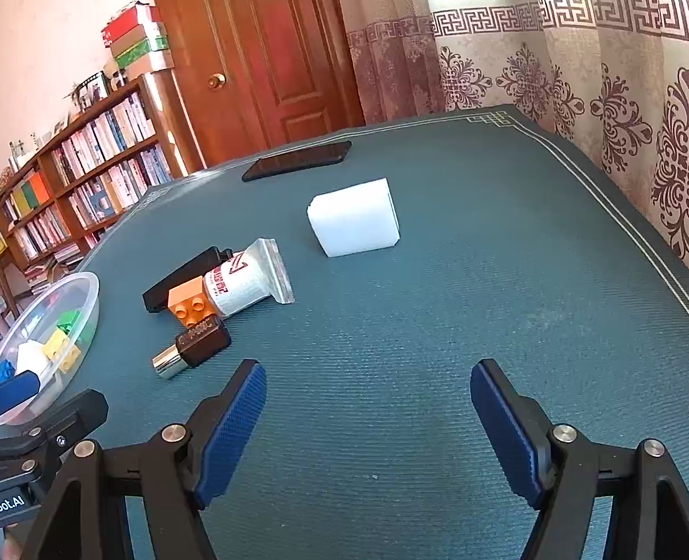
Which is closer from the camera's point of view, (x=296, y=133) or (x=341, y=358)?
(x=341, y=358)

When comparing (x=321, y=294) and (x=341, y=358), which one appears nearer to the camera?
(x=341, y=358)

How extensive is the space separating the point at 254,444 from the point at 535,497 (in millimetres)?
145

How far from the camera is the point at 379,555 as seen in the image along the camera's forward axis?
0.105m

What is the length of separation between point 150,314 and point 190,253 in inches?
3.78

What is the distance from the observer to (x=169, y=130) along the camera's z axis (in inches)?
44.52

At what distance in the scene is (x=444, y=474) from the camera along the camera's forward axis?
0.413ft

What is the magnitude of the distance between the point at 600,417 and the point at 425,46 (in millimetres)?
782

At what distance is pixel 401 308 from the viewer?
0.210 meters

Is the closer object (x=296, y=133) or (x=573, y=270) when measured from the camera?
(x=573, y=270)

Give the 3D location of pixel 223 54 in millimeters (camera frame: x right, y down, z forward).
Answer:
(-501, -892, 1077)

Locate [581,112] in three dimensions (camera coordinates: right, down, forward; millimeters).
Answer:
(263, -189, 278)

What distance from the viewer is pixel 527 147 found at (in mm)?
349

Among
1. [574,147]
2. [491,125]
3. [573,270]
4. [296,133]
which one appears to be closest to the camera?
[573,270]

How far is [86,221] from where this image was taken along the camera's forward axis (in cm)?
136.8

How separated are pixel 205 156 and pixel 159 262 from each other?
1.205m

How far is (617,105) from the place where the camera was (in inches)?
8.01

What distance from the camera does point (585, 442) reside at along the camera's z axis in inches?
2.39

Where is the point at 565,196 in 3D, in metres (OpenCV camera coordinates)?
(0.200, -0.076, 0.255)

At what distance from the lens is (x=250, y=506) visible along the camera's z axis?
134mm

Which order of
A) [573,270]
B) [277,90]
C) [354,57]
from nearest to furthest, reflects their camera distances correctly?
[573,270] → [354,57] → [277,90]

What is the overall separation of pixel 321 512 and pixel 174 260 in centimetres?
31.9

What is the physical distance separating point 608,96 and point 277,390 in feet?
1.205
